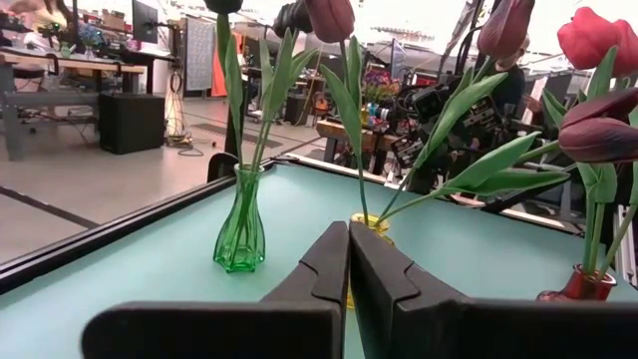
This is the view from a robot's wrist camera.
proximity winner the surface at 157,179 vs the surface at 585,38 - The surface at 585,38
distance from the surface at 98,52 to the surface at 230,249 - 13 feet
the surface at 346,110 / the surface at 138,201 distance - 8 feet
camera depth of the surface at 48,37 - 10 feet
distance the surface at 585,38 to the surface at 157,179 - 10 feet
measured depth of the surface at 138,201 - 8 feet
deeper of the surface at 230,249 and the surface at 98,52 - The surface at 98,52
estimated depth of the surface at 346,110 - 1 foot
